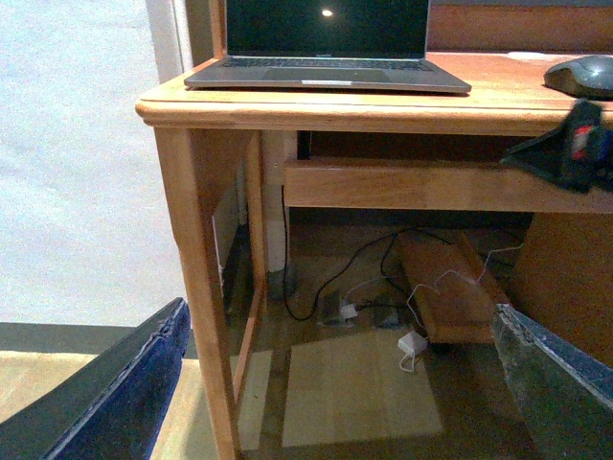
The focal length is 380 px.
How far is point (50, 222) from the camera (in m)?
0.779
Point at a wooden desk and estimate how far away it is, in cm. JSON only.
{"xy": [383, 106], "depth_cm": 35.9}
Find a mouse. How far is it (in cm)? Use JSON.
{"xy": [583, 77], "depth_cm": 39.2}
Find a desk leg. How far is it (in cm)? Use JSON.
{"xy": [196, 269], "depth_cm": 48.5}
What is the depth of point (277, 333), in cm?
108.6
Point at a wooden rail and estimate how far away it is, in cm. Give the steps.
Position in the image: (412, 185)
Edge pixels: (448, 209), (449, 162)
Size in the image = √((449 - 448)² + (209 - 162)²) = 47 px
Real size ≈ 4.8 cm
Distance from the camera = focal length · real size / size in the image = 380 · 4.8 / 47 = 38.8 cm
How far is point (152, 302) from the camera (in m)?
0.892
